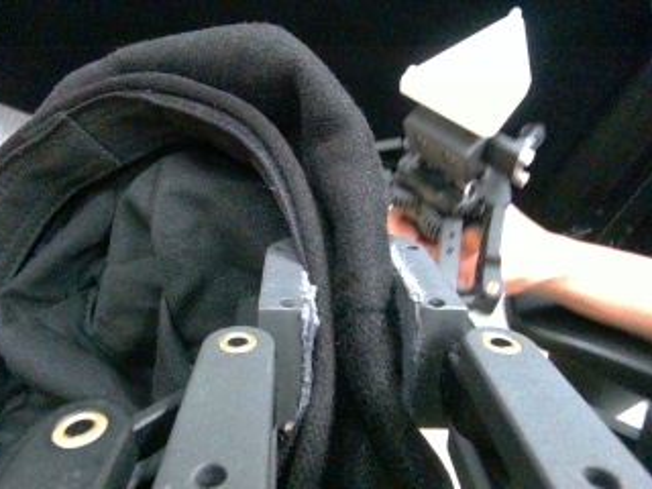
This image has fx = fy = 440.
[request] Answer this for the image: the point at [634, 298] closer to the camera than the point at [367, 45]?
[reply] yep
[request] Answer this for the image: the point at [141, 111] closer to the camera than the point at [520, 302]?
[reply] yep
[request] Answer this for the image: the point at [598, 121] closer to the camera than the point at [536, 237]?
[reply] nope
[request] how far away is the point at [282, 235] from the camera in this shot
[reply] around 5.6 inches
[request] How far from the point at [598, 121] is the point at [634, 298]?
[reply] around 42.2 inches
